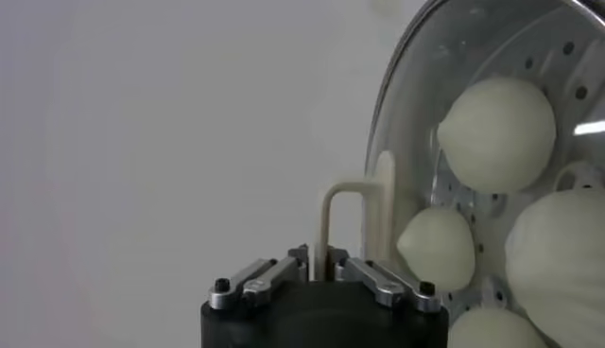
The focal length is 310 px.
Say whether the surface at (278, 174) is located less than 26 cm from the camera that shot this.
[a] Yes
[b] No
b

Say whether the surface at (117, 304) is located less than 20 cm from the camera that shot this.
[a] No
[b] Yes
a

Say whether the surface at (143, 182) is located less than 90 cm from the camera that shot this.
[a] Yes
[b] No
a

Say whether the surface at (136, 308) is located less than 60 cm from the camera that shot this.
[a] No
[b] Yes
b

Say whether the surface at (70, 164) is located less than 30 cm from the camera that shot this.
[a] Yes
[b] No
b

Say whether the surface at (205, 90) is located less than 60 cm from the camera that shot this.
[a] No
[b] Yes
b

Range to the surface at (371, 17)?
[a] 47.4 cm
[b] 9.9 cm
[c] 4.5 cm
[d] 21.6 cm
a

